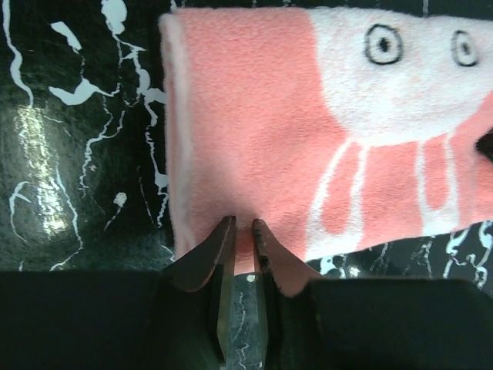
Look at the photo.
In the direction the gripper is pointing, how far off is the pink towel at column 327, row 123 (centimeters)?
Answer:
3.2
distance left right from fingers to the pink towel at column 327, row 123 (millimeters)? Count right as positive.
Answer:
39
